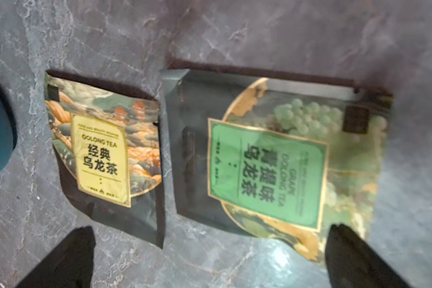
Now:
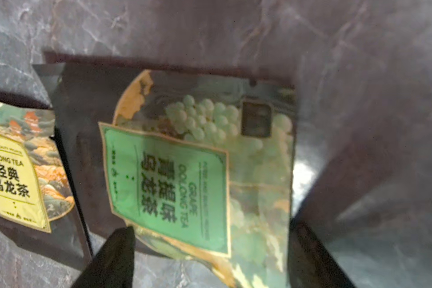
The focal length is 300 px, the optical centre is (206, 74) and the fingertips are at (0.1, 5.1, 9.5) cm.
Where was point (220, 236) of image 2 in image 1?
[313, 213]
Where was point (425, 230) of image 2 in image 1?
out of view
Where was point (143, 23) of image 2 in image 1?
[258, 37]
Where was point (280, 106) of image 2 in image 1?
[378, 109]
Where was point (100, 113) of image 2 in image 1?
[212, 111]
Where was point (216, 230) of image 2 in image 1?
[310, 208]
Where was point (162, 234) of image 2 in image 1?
[257, 212]
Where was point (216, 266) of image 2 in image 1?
[302, 240]
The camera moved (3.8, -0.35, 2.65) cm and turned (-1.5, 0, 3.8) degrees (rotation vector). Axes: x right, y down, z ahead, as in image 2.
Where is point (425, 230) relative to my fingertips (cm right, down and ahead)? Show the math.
Same point in image 1: out of view, so can't triangulate
Depth ≈ 7.8 cm
Right of the camera ≈ 5.7 cm
Down from the camera ≈ 3.8 cm
Offset = (right, down, depth) - fingertips = (5.7, 3.8, 7.8) - (0.1, 5.1, 9.5) = (5.6, -1.3, -1.7) cm
Between the fingers? no
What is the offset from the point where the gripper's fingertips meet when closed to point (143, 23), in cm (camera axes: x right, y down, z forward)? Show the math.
Same point in image 1: (258, 37)
Lens distortion: small
Corrected for the turn = (258, 37) rotated by (1.5, 0, -3.8) degrees = (255, 26)
Shift in x = 255 - 143 = 112 px
Pixels from centre = 255 - 206 = 49 px
Depth = (focal length · move right - pixels from centre · move ahead) / shift = (300 · 3.8 - 49 · 2.65) / 112 = (1140 - 129.85) / 112 = 1010.15 / 112 = 9.0 cm
Right of the camera = (x - centre x) · depth / focal length = (143 - 206) · 9.0 / 300 = -1.9 cm
Down from the camera = (y - centre y) · depth / focal length = (23 - 74) · 9.0 / 300 = -1.5 cm
Offset = (right, down, depth) - fingertips = (-1.9, -1.5, 9.0) - (0.1, 5.1, 9.5) = (-2.0, -6.6, -0.5) cm
Between the fingers? no
